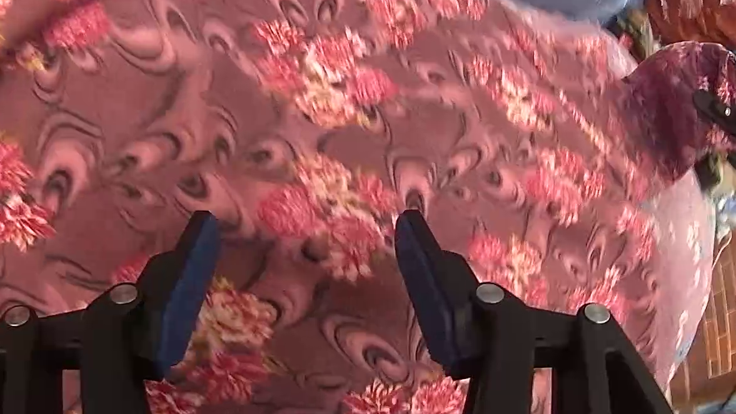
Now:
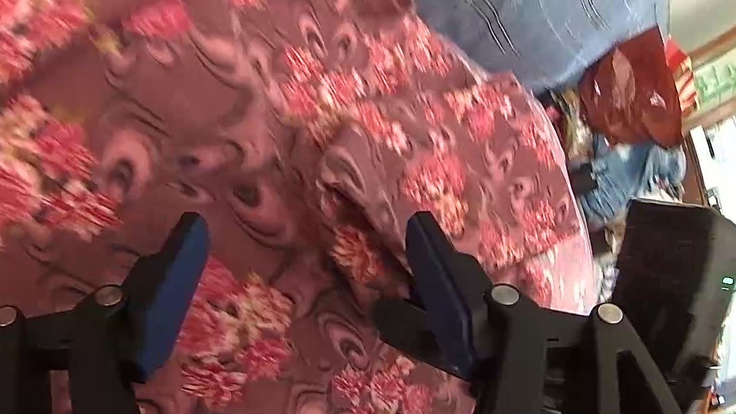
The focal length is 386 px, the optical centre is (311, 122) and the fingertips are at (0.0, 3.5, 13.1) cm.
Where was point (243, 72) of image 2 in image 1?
[170, 57]
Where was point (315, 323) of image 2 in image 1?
[319, 329]
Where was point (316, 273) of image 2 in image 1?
[302, 266]
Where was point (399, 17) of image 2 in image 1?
out of view
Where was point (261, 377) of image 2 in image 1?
[225, 400]
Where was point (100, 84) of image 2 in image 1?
[33, 102]
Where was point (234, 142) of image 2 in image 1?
[168, 132]
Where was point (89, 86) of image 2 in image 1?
[25, 106]
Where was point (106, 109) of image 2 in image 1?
[43, 124]
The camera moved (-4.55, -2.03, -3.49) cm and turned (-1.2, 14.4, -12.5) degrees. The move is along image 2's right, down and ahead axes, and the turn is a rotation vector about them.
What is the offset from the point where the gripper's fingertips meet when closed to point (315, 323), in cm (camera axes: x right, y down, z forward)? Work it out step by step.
Match in image 1: (319, 329)
Lens distortion: significant, but it mostly cancels in the depth
Without the rotation = (319, 329) rotated by (1.2, -14.4, 12.5) degrees = (175, 313)
Parallax in x = 175 - 315 = -140 px
Pixels from centre = 175 - 311 = -136 px
Depth = (focal length * move right - pixels from centre * move ahead) / parallax = (386 * (-4.55) - (-136) * (-3.49)) / (-140) = (-1756.3 - 474.64) / (-140) = -2230.94 / (-140) = 15.9 cm
Right of the camera ~ 0.2 cm
Down from the camera ~ 9.1 cm
Offset = (right, down, depth) - fingertips = (0.2, 9.1, 15.9) - (0.0, 3.5, 13.1) = (0.2, 5.6, 2.8) cm
Between the fingers? no
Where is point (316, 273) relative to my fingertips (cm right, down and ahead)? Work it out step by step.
Match in image 1: (302, 266)
Lens distortion: small
Without the rotation = (302, 266) rotated by (1.2, -14.4, 12.5) degrees = (171, 247)
Parallax in x = 171 - 316 = -145 px
Pixels from centre = 171 - 311 = -140 px
Depth = (focal length * move right - pixels from centre * move ahead) / parallax = (386 * (-4.55) - (-140) * (-3.49)) / (-145) = (-1756.3 - 488.6) / (-145) = -2244.9 / (-145) = 15.5 cm
Right of the camera ~ 0.2 cm
Down from the camera ~ 6.4 cm
Offset = (right, down, depth) - fingertips = (0.2, 6.4, 15.5) - (0.0, 3.5, 13.1) = (0.2, 2.9, 2.4) cm
Between the fingers? no
